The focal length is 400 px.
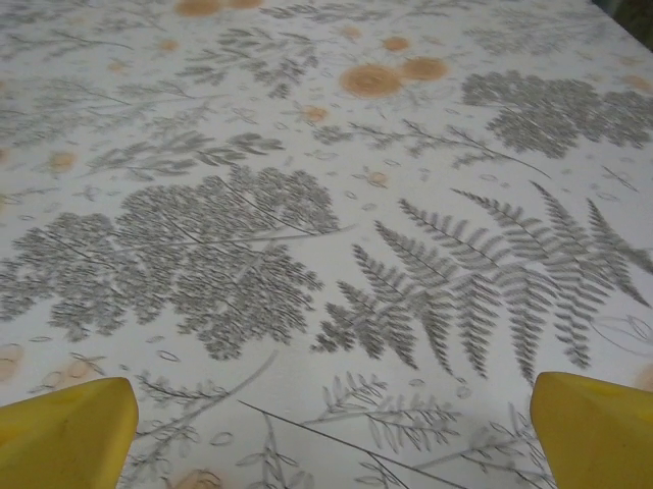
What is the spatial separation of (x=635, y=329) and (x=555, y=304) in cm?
3.1

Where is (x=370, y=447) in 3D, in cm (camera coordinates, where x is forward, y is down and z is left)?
(13.3, 6.9, -1.4)

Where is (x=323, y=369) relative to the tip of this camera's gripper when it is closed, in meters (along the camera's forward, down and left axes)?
(0.056, 0.011, 0.003)

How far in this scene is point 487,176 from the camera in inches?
8.34

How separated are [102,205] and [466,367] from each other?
0.186 meters

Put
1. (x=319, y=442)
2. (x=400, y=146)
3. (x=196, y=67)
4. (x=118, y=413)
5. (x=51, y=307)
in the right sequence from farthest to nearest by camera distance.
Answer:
1. (x=196, y=67)
2. (x=400, y=146)
3. (x=51, y=307)
4. (x=319, y=442)
5. (x=118, y=413)

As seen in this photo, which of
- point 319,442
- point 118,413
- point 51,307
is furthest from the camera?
point 51,307

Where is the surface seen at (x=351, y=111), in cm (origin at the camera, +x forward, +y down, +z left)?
(24.6, -8.2, -1.4)

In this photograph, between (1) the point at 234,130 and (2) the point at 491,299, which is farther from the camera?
(1) the point at 234,130

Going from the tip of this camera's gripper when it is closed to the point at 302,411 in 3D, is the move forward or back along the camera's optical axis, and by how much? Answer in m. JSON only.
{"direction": "forward", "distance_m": 0.047}

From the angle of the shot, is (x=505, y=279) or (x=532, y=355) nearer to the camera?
(x=532, y=355)

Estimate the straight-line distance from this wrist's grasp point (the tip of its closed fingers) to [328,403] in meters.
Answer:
0.053

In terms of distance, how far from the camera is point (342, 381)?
147mm

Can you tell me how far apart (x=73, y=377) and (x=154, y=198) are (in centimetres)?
9.2

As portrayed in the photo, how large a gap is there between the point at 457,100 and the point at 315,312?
0.174m

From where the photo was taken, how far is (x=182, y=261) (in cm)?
17.9

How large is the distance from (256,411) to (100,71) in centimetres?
26.1

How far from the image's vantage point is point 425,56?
0.286m

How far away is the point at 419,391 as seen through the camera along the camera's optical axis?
0.144 metres

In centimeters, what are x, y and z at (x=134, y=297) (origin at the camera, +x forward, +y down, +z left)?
(16.8, 2.3, 8.3)

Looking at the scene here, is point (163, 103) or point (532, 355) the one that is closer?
point (532, 355)

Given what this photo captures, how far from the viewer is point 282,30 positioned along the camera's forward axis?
1.018 ft

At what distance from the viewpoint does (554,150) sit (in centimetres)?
22.5

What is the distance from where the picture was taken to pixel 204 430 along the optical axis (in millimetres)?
137

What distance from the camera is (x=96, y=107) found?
25.0 cm

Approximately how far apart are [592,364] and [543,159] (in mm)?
118

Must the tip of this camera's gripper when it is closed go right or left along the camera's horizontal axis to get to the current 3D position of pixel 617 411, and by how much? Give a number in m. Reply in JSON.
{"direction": "right", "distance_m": 0.050}
